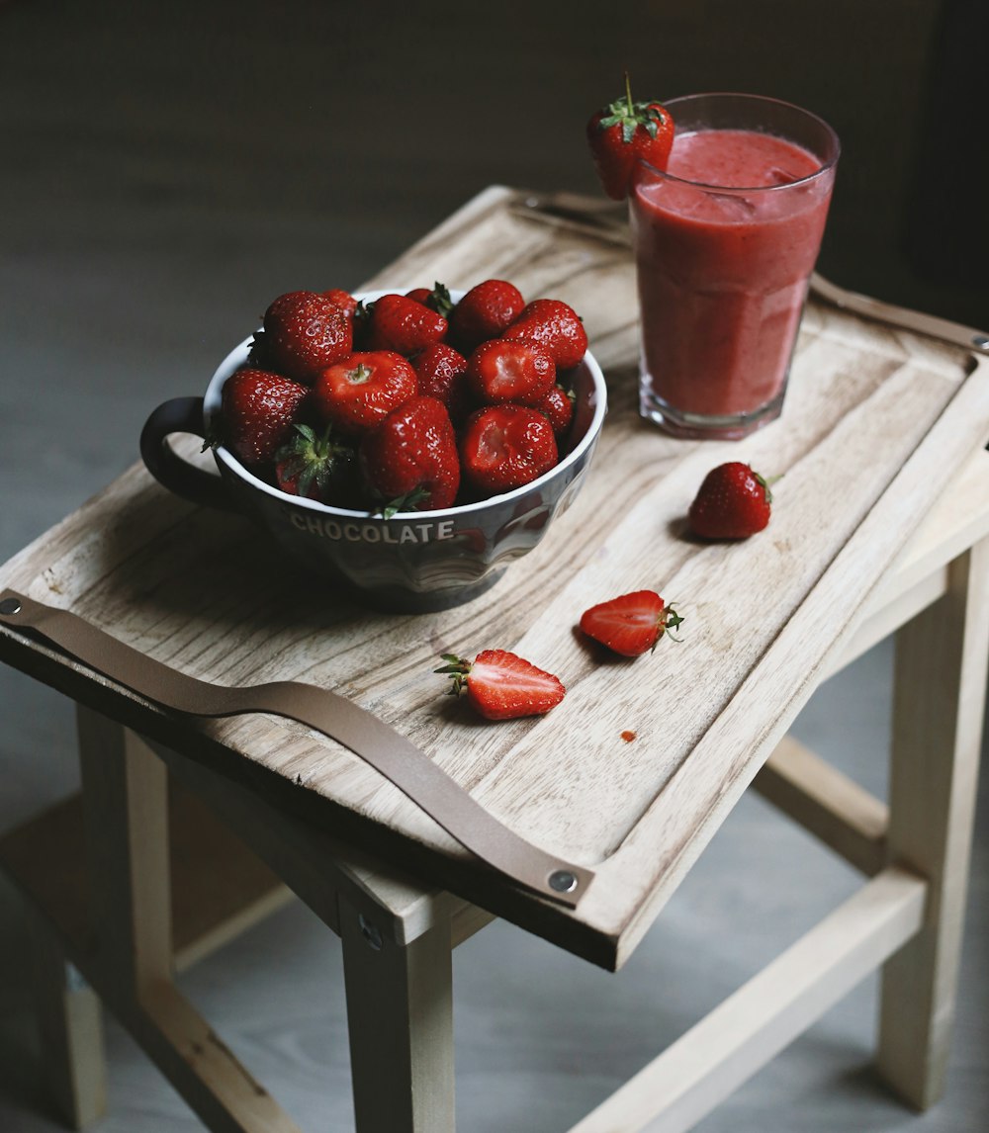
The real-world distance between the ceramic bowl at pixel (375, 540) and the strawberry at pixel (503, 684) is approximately 3.0 inches.
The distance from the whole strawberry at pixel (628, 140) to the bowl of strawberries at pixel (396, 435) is 8.4 inches.
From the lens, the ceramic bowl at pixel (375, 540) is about 32.9 inches away.
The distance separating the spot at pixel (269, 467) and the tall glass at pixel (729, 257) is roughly 9.0 inches.
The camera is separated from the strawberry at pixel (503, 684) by 33.5 inches.
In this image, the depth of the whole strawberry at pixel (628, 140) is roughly 37.3 inches.
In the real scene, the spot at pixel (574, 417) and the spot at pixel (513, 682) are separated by 4.5 inches, point to point.
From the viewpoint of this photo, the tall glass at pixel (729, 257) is 37.3 inches away.
